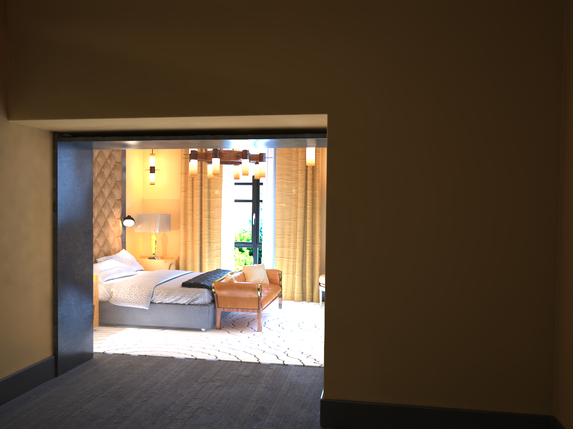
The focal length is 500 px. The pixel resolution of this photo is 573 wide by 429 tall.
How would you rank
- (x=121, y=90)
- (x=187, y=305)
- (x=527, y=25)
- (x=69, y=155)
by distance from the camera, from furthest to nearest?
(x=187, y=305)
(x=69, y=155)
(x=121, y=90)
(x=527, y=25)

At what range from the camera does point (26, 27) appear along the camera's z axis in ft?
12.5

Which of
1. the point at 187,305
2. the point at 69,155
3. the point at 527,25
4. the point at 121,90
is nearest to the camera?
the point at 527,25

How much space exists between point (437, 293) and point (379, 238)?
54 centimetres

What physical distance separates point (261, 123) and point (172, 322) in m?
3.29

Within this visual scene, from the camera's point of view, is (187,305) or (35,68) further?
(187,305)

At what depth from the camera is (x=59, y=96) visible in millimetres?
3781

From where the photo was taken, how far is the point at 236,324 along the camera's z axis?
6533 mm

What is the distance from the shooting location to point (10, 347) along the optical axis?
393cm

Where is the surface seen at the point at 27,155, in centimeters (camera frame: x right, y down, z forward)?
(-213, -57, 408)

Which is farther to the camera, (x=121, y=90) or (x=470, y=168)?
(x=121, y=90)

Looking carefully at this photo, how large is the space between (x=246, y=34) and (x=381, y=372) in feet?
8.40

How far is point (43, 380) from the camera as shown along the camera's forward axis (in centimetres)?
430

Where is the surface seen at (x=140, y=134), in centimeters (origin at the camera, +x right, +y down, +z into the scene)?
(-132, -82, 450)

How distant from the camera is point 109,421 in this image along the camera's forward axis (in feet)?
11.6

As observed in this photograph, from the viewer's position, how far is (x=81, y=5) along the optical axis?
3.73m

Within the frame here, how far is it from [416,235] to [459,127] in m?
0.78

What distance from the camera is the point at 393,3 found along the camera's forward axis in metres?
3.35

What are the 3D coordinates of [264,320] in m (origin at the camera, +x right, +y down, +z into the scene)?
(-0.29, 1.31, 6.79)

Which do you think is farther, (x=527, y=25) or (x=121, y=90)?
(x=121, y=90)

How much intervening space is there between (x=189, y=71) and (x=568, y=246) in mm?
2803

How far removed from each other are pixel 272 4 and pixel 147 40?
0.96 metres

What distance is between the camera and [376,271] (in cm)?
342
